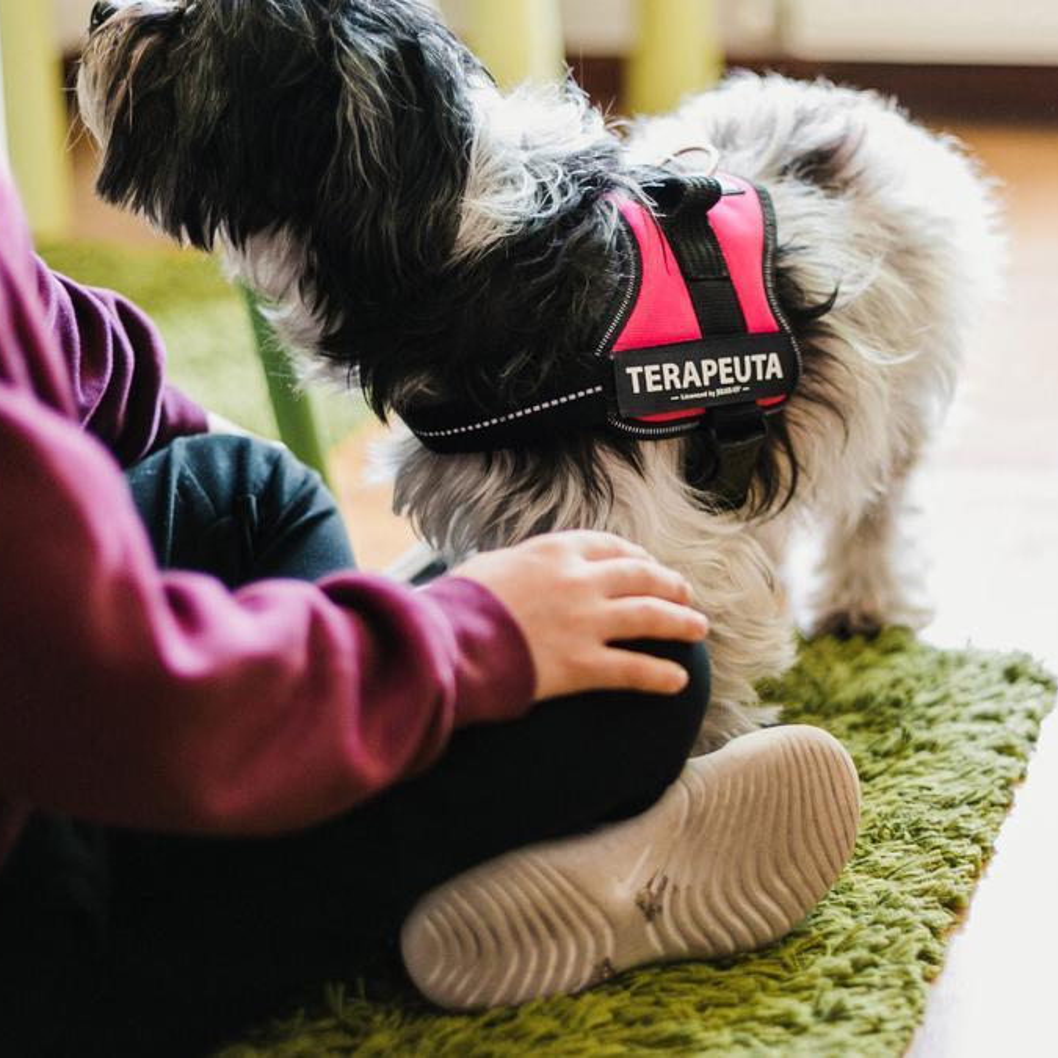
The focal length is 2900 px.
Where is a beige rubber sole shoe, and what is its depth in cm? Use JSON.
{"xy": [648, 878], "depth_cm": 120.1}
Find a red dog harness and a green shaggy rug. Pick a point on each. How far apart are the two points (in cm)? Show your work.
Red dog harness: pixel (670, 344), depth ≈ 129.8 cm
Green shaggy rug: pixel (856, 930), depth ≈ 127.8 cm
Gap across the image ≈ 27.2 cm
Depth gap = 129.8 - 127.8 = 2.0 cm
Straight-line distance = √(gap across the image² + depth gap²) = √(27.2² + 2.0²) = 27.3 cm
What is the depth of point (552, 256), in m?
1.29
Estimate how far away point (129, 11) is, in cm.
124.8
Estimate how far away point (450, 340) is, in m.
1.28
